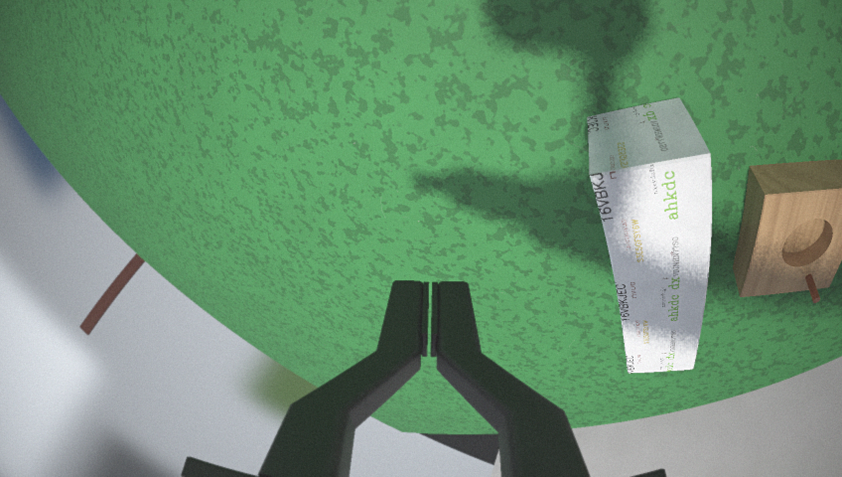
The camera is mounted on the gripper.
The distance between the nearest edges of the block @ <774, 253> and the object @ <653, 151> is 2.6 cm.
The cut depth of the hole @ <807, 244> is 0.9 cm.
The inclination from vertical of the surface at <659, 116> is 0°.
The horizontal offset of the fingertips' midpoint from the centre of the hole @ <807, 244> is 16.4 cm.
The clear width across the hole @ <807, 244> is 3.1 cm.
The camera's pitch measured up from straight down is 51°.
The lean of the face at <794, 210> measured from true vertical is 90°.
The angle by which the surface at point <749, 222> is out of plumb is 0°.
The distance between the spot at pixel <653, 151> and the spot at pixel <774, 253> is 9.6 cm.
